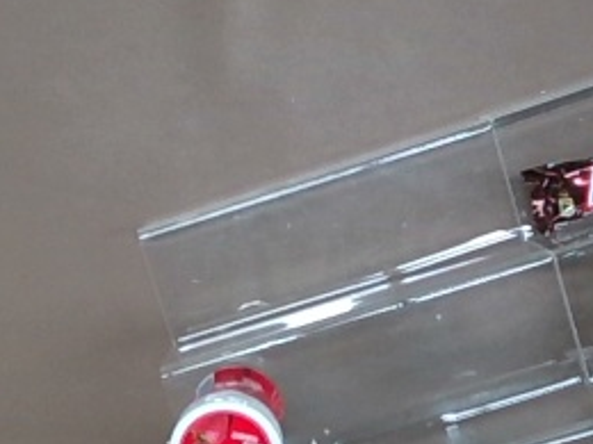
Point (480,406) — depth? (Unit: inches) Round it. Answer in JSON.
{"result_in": 23}

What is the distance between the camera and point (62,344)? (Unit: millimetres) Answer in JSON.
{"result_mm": 588}

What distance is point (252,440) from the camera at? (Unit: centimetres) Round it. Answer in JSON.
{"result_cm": 40}

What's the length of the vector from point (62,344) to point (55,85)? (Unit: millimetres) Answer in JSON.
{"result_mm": 169}

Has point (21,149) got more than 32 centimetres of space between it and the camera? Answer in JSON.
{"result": true}

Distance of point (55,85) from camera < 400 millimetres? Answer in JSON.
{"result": false}

